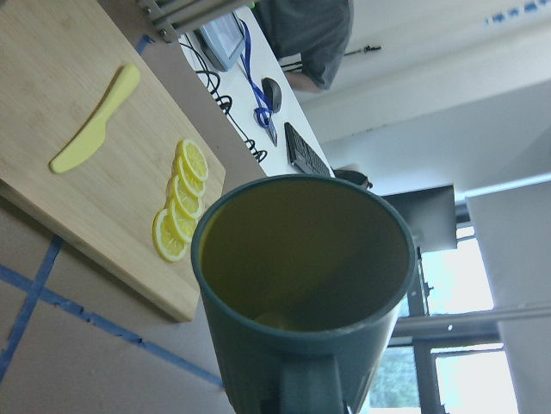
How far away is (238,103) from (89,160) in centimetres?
66.4

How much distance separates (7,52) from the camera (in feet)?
1.015

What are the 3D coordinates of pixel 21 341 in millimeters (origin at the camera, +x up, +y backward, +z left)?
(-97, -291, 186)

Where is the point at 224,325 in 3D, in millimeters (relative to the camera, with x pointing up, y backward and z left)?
(-37, -128, 16)

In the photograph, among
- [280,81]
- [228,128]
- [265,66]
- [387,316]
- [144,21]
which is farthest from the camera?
[280,81]

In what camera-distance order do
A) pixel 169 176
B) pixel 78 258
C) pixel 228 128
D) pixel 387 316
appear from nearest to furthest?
1. pixel 387 316
2. pixel 78 258
3. pixel 169 176
4. pixel 228 128

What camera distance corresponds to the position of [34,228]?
318 millimetres

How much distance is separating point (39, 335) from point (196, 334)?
20.9cm

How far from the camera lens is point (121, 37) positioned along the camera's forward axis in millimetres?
442

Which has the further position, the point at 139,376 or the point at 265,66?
the point at 265,66

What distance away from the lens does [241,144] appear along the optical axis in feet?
2.350

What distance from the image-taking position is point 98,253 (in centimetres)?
35.5

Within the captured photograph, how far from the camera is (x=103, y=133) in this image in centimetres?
38.3

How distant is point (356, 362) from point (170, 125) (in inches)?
16.70

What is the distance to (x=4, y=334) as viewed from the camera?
0.924 ft

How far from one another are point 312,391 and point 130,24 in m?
0.497

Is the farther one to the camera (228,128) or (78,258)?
(228,128)

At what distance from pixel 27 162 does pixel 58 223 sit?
0.053 meters

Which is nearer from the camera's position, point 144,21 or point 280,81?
point 144,21

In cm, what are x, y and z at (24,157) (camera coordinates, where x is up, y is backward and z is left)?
(4.0, -30.5, 19.2)

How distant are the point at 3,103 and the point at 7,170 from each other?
5.2 cm

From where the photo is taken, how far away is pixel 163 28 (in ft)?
1.726

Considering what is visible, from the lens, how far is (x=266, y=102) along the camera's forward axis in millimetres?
1169
